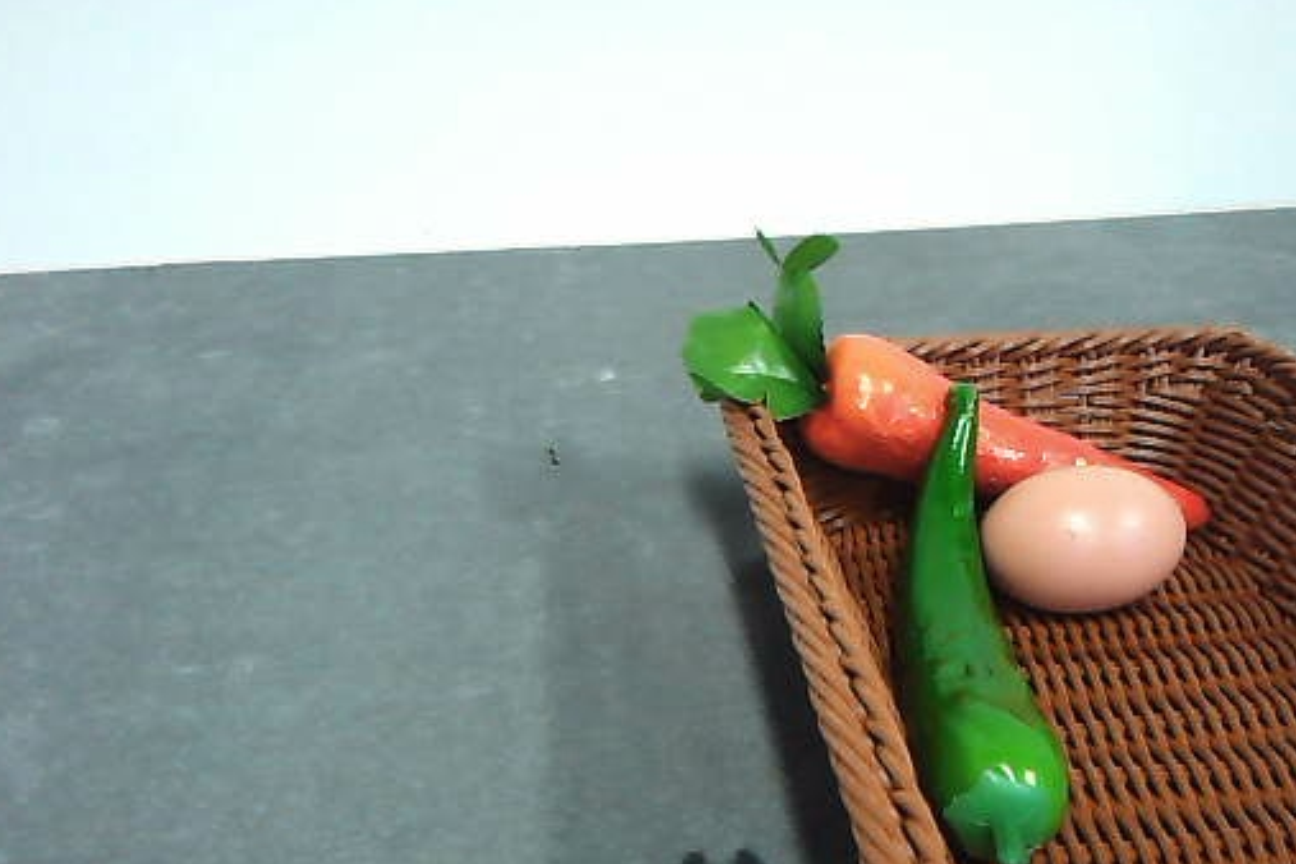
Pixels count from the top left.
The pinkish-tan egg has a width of 5.8 cm.
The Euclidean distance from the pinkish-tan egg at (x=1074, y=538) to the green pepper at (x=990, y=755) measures 10.8 cm.
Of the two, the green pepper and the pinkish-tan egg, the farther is the pinkish-tan egg.
